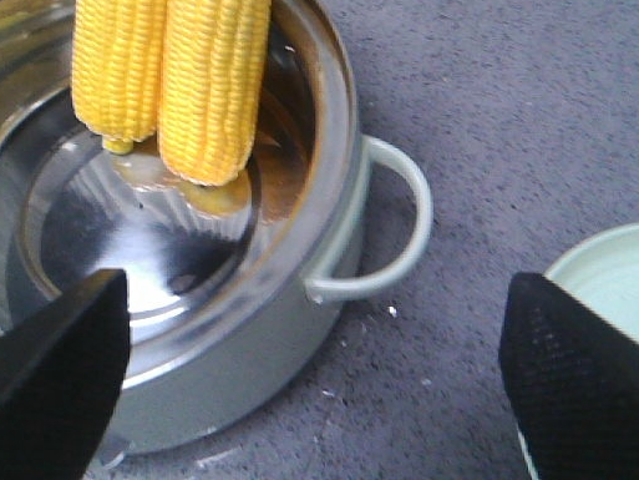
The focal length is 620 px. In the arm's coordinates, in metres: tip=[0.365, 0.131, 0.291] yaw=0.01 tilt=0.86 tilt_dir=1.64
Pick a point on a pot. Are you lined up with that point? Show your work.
Pot: pixel (16, 231)
Where the gripper would land if lowered vertically: (343, 428)
Error right in the image ≈ -0.179 m
Error up in the image ≈ 0.097 m
Image right, in the arm's axes = (cos(yaw), sin(yaw)) = (cos(0.01), sin(0.01)) = (1.000, 0.010)
Image up, in the arm's axes = (-sin(yaw), cos(yaw)) = (-0.010, 1.000)
Move = error right × image right + error up × image up = -0.179 × (1.000, 0.010) + 0.097 × (-0.010, 1.000) = (-0.180, 0.095) m
Goal = tip + move = (0.365, 0.131) + (-0.180, 0.095) = (0.185, 0.226) m
Distance to move = √((-0.180)² + 0.095²) = 0.204 m
Lined up (within 0.02 m)? 0.204 ≥ 0.02, so no
